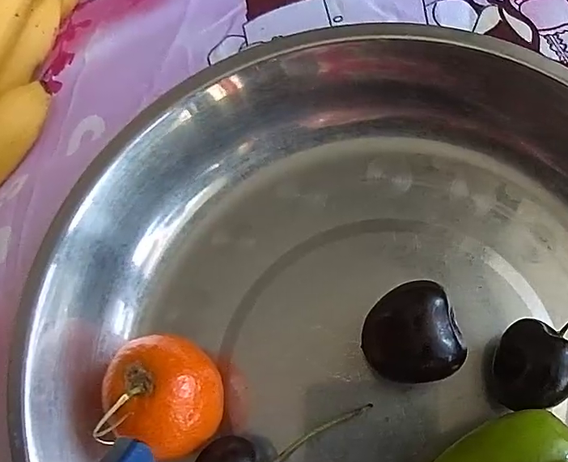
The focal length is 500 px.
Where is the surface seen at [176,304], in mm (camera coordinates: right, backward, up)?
(-41, -184, -27)

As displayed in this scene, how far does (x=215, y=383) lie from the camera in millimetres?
153

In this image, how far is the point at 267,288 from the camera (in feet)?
0.596

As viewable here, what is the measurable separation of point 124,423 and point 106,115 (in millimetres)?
153

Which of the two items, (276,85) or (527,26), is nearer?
(276,85)

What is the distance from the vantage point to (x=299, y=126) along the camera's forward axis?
0.632ft

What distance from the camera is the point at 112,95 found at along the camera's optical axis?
23.7 cm

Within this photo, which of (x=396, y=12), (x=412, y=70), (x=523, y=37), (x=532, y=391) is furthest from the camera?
(x=396, y=12)

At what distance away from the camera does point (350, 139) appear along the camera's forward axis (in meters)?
0.194

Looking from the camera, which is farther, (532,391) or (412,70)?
(412,70)

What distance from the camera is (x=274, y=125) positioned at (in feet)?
0.626

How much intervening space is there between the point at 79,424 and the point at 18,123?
0.509 feet

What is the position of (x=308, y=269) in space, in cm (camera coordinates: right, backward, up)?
(0.9, -18.2, -1.4)

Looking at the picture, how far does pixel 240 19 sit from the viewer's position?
9.53 inches

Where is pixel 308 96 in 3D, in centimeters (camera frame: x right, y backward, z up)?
(0.8, -18.7, 5.2)

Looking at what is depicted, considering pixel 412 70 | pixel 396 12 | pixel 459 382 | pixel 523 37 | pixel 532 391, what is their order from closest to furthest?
pixel 532 391 < pixel 459 382 < pixel 412 70 < pixel 523 37 < pixel 396 12

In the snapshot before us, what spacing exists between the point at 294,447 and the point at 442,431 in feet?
0.167

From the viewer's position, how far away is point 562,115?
161 millimetres

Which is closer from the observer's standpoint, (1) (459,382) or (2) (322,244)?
(1) (459,382)

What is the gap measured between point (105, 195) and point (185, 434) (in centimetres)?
8.7

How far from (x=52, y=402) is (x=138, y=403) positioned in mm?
40

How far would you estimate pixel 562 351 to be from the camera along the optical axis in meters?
0.130

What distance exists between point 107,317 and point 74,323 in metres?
0.014
